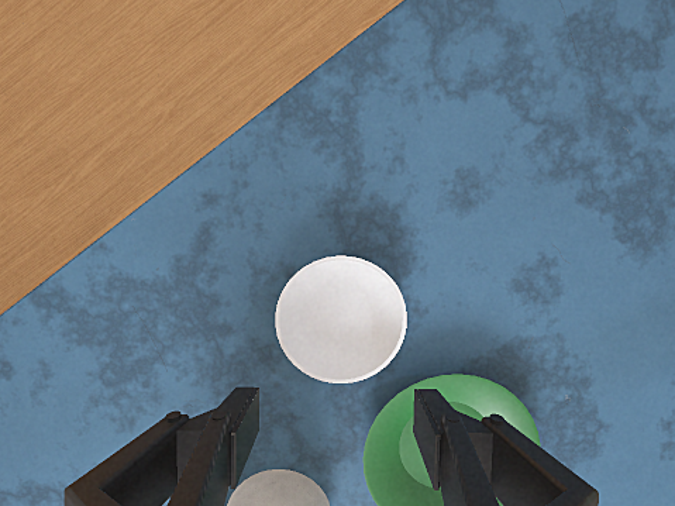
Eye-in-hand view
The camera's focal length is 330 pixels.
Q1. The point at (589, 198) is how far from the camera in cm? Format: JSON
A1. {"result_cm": 25.0}

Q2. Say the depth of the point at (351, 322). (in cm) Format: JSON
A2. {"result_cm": 25.9}

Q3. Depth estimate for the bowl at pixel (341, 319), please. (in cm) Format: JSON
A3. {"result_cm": 25.8}

